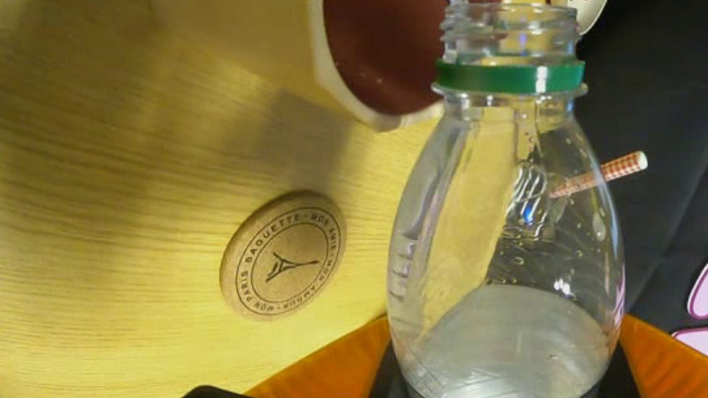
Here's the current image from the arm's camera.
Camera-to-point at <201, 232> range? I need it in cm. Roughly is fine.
22

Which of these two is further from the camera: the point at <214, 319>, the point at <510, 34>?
point at <214, 319>

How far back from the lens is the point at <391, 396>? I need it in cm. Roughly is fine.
10

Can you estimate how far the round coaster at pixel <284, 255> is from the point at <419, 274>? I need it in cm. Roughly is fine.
19

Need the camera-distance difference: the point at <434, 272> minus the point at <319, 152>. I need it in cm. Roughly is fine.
-17

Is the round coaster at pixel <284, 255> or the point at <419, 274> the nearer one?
point at <419, 274>

